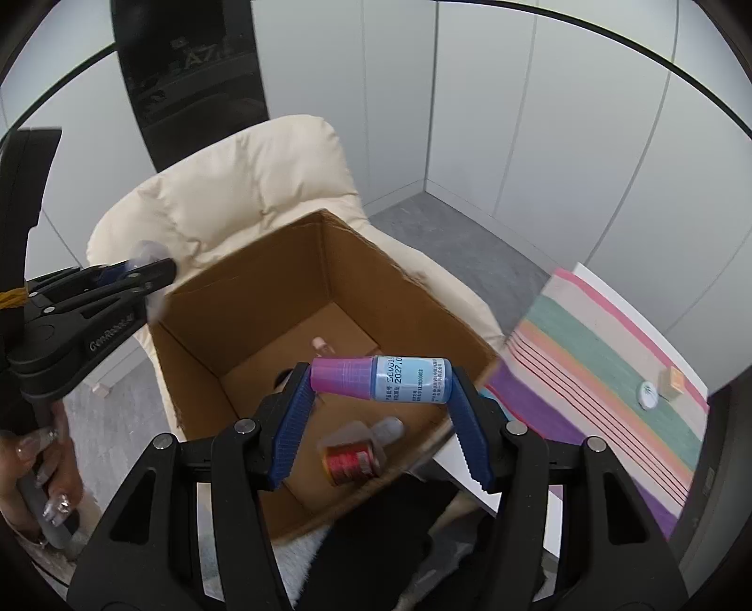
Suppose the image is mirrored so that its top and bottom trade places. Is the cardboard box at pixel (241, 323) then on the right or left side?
left
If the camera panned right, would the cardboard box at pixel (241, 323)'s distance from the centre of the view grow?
yes
